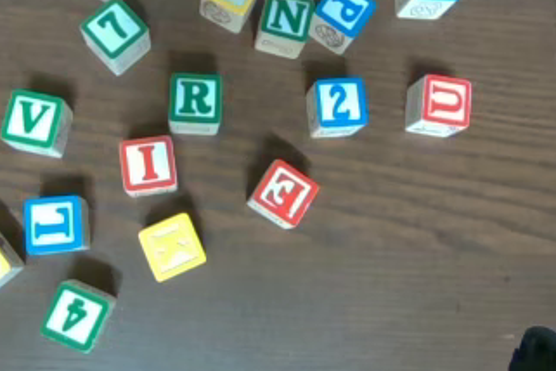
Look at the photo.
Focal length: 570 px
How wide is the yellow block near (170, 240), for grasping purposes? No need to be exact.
About 3 centimetres, judging by the image.
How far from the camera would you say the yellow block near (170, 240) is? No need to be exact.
Approximately 32 centimetres.
